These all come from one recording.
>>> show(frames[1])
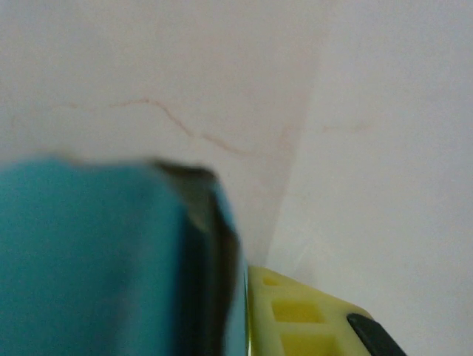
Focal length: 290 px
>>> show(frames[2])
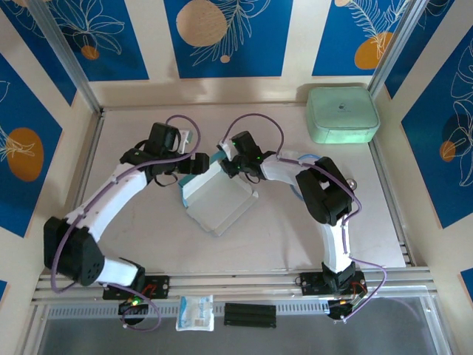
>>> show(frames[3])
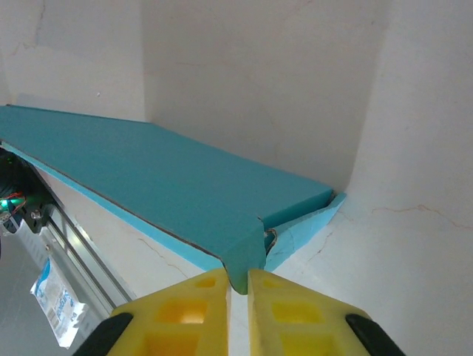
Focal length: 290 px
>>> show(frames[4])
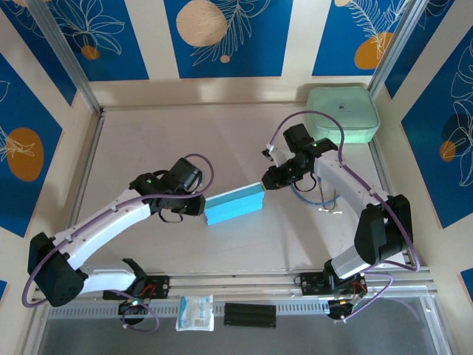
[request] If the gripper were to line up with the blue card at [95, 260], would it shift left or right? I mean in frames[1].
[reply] Hmm, left.
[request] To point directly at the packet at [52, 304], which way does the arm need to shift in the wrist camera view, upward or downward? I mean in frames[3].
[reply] Go down to aim at the packet at [52, 304].
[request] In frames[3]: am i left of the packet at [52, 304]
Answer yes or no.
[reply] no
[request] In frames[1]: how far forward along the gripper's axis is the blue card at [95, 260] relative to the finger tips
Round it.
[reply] 0.04 metres from the fingertips.
